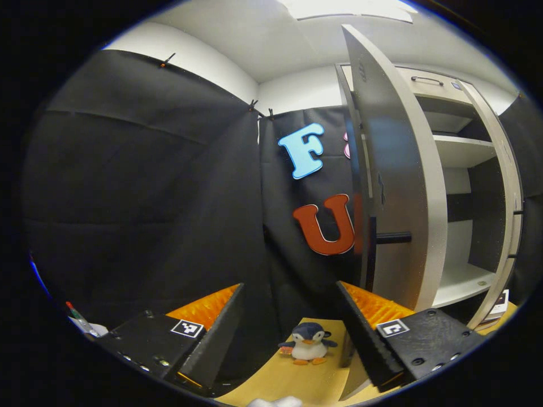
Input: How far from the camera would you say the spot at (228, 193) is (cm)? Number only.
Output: 85.8
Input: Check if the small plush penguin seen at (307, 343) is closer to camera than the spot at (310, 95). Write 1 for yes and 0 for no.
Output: 1
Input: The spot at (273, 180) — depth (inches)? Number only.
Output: 40.4
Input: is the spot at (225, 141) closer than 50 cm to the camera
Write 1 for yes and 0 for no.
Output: 0
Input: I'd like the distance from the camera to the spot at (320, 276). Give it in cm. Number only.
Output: 90.4
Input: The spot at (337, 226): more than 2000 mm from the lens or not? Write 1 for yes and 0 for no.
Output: 0
